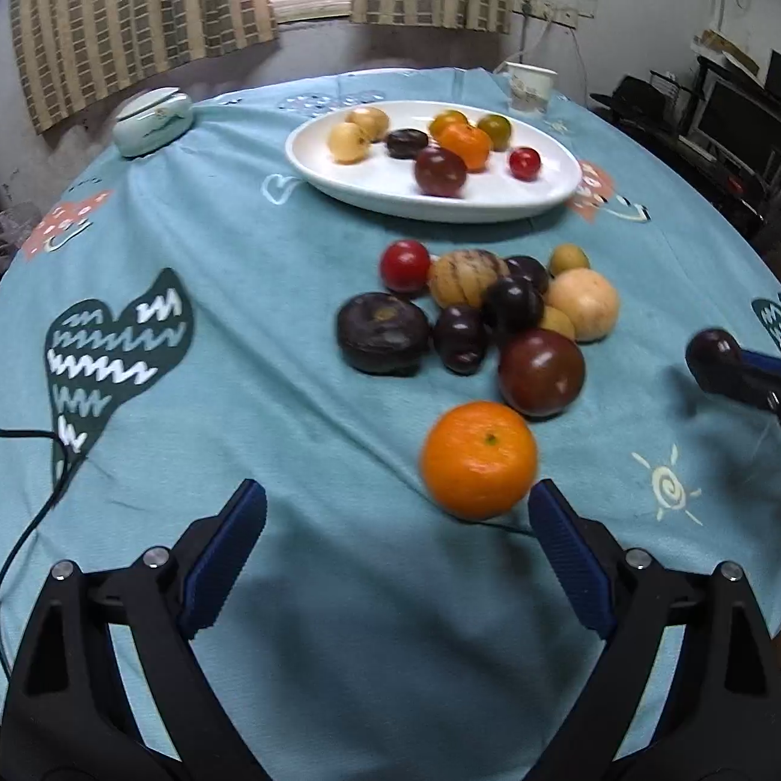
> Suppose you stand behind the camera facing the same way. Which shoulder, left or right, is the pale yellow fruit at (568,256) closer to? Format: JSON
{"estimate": "right"}
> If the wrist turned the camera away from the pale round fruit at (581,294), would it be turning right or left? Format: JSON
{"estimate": "left"}
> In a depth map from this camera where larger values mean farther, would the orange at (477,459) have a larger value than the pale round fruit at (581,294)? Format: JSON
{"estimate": "no"}
